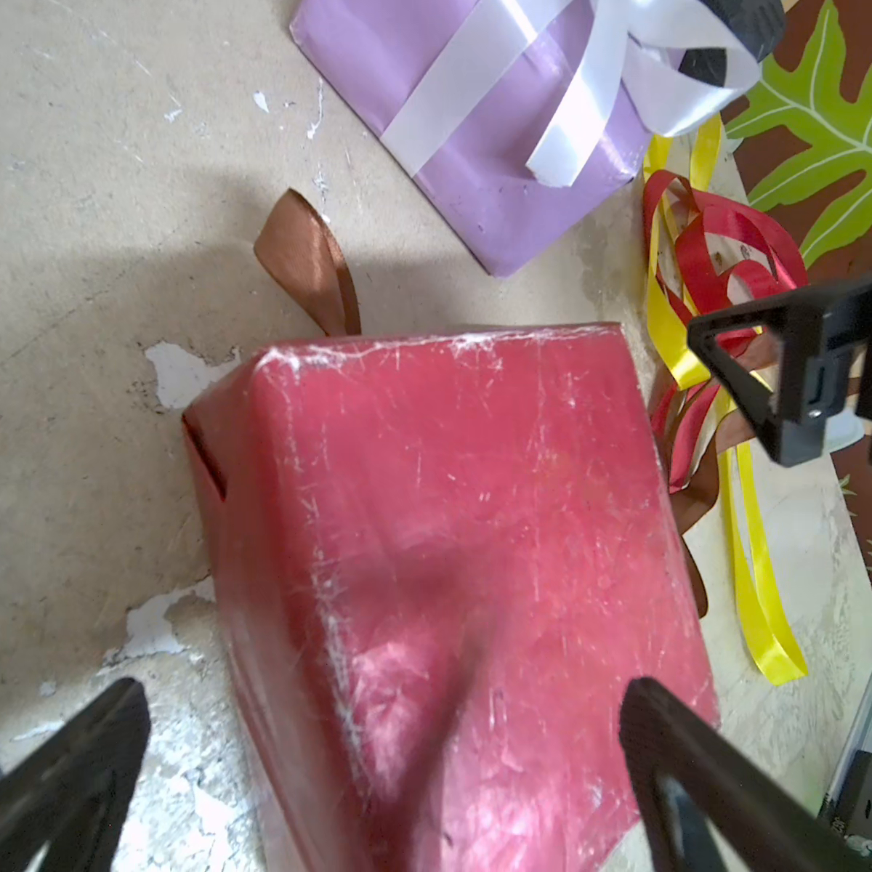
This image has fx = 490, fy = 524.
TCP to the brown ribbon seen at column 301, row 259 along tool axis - 5 inches.
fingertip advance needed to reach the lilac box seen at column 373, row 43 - 7 inches.
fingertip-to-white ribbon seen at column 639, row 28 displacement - Right 4 inches, up 5 inches and forward 6 inches.
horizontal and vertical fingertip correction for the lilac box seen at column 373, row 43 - Left 0 inches and up 5 inches.
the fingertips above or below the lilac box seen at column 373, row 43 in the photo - Below.
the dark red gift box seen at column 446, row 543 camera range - 4 inches.
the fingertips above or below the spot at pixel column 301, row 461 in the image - Below.
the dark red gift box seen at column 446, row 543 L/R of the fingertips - Right.
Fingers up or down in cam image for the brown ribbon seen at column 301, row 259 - Up.
